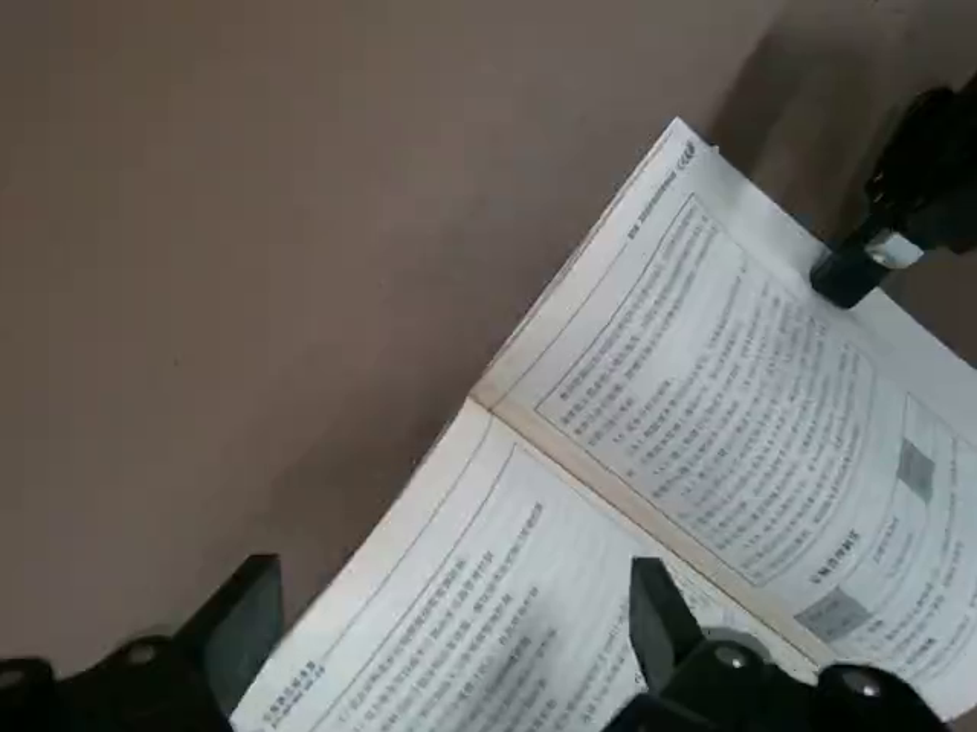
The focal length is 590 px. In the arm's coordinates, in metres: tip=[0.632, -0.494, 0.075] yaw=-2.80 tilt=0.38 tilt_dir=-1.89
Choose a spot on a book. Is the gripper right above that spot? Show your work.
Book: pixel (683, 410)
Where the gripper would land: (440, 548)
Offset right in the image ≈ 0.092 m
Offset up in the image ≈ 0.047 m
Image right, in the arm's axes = (cos(yaw), sin(yaw)) = (cos(-2.80), sin(-2.80)) = (-0.942, -0.335)
Image up, in the arm's axes = (-sin(yaw), cos(yaw)) = (0.335, -0.942)
Move = offset right × image right + offset up × image up = 0.092 × (-0.942, -0.335) + 0.047 × (0.335, -0.942) = (-0.071, -0.075) m
Goal = tip + move = (0.632, -0.494) + (-0.071, -0.075) = (0.561, -0.569) m
Length of the move = √((-0.071)² + (-0.075)²) = 0.103 m
Lined up (within 0.02 m)? 0.103 ≥ 0.02, so no
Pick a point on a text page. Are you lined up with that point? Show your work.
Text page: pixel (796, 430)
Where the gripper would land: (440, 548)
Offset right in the image ≈ 0.141 m
Offset up in the image ≈ 0.040 m
Image right, in the arm's axes = (cos(yaw), sin(yaw)) = (cos(-2.80), sin(-2.80)) = (-0.942, -0.335)
Image up, in the arm's axes = (-sin(yaw), cos(yaw)) = (0.335, -0.942)
Move = offset right × image right + offset up × image up = 0.141 × (-0.942, -0.335) + 0.040 × (0.335, -0.942) = (-0.119, -0.085) m
Goal = tip + move = (0.632, -0.494) + (-0.119, -0.085) = (0.513, -0.579) m
Length of the move = √((-0.119)² + (-0.085)²) = 0.146 m
Lined up (within 0.02 m)? 0.146 ≥ 0.02, so no
